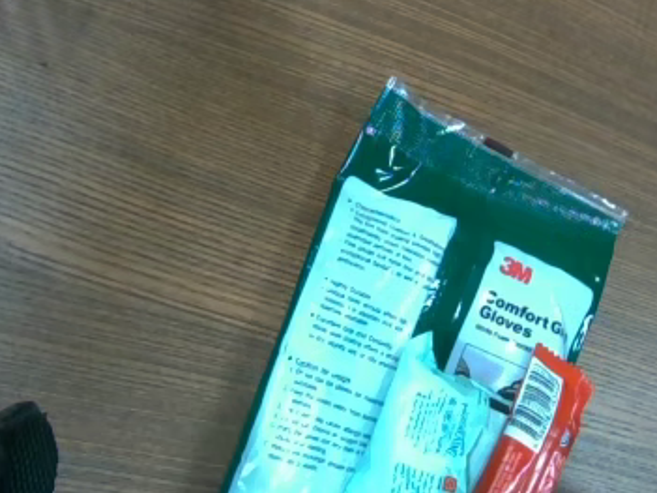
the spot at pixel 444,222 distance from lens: 25.7 centimetres.
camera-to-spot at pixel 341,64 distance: 26.9 centimetres.
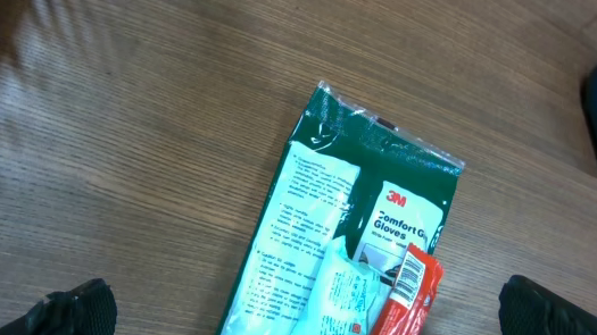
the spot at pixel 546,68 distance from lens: 35.4 centimetres.
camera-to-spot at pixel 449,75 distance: 31.6 centimetres.
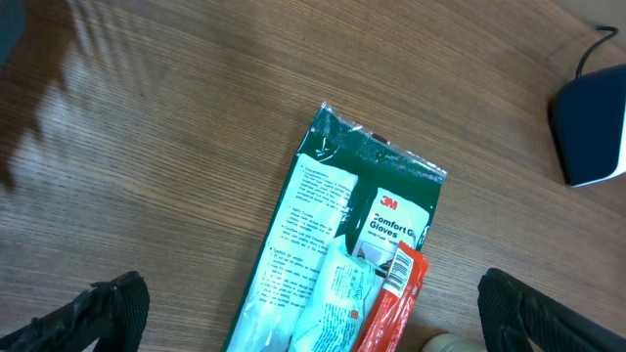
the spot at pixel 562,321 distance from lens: 6.6 centimetres.
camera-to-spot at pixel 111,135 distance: 22.1 centimetres.
